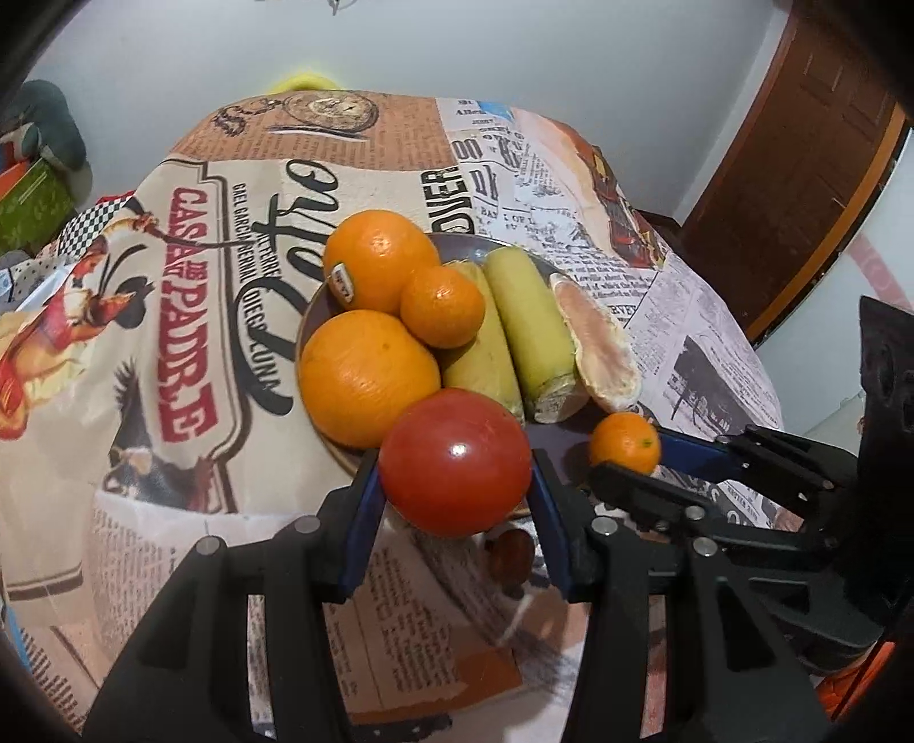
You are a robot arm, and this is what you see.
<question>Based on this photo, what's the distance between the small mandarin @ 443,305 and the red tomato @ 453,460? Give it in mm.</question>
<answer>It comes to 73 mm.</answer>
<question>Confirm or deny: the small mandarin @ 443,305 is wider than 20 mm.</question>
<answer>yes</answer>
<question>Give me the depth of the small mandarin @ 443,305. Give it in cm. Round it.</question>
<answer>Around 14 cm.</answer>
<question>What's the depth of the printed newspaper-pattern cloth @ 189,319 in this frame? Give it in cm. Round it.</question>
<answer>Somewhere near 18 cm.</answer>
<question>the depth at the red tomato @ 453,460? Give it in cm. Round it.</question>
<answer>9 cm, roughly.</answer>
